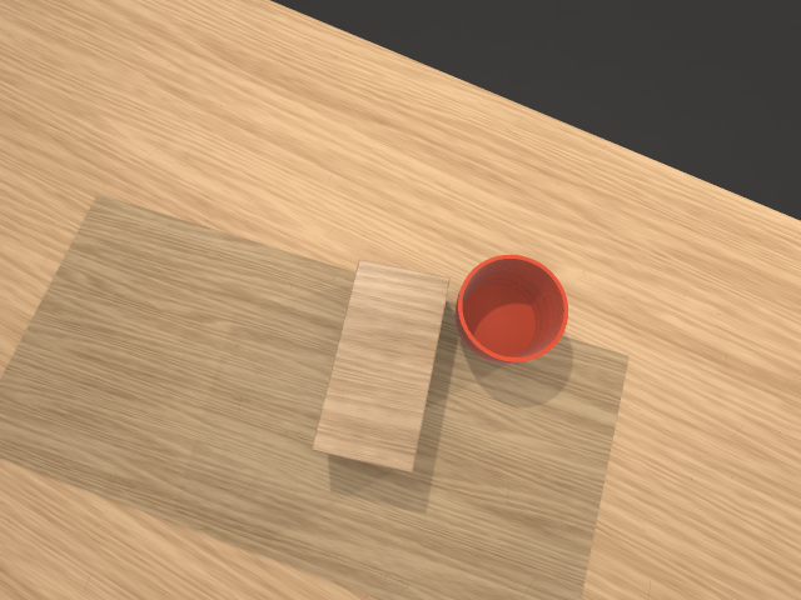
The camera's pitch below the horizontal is 77 deg.
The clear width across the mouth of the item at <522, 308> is 64 millimeters.
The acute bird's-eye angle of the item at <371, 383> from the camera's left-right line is 78 deg.
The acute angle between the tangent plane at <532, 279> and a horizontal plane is 86 deg.
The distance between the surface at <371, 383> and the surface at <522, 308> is 130 millimeters.
